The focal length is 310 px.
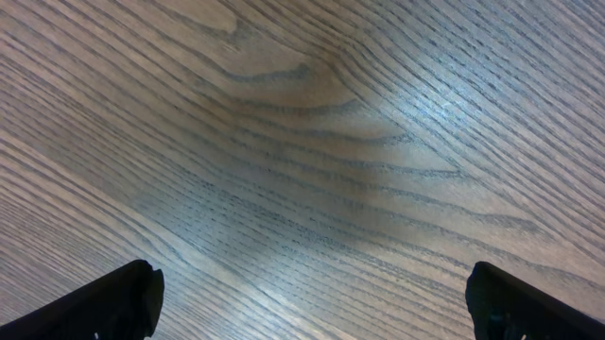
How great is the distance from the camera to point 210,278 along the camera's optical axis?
0.617ft

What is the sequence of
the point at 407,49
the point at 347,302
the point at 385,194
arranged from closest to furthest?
the point at 407,49 < the point at 385,194 < the point at 347,302

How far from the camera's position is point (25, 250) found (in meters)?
0.193

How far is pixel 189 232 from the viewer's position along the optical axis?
0.180 meters

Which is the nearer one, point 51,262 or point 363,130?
point 363,130

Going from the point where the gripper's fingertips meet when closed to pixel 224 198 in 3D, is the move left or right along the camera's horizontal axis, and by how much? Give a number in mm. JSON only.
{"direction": "left", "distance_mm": 44}

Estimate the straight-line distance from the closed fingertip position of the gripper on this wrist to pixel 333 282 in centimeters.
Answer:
9.4

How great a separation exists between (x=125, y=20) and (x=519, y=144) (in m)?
0.205

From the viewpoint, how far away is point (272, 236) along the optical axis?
17.6cm

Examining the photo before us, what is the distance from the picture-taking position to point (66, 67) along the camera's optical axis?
15.9 centimetres

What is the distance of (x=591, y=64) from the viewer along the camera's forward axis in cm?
13.9

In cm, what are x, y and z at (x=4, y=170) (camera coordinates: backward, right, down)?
(-17.8, -17.6, 0.0)

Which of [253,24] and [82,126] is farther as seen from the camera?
[82,126]

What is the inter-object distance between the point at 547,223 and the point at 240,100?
174 millimetres

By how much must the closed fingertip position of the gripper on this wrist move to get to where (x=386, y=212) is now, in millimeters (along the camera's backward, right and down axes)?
(-72, 46, -11)

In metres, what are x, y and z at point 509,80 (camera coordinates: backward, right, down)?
(-0.143, 0.097, -0.043)

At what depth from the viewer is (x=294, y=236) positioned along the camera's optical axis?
17.5cm

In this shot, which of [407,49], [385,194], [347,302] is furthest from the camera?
[347,302]

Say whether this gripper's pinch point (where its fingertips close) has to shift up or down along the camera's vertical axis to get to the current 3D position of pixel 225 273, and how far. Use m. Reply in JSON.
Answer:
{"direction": "down", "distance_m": 0.029}

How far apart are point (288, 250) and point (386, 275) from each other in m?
0.058

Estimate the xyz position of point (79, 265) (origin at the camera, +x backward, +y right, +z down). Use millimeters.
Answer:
(-193, -142, 60)

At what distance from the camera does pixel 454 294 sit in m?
0.177

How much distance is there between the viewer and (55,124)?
0.168 m

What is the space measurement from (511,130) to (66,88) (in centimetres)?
23.0

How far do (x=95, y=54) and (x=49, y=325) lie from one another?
0.142 m

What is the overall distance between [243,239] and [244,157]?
4.9cm

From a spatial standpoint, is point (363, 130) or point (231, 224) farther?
point (231, 224)
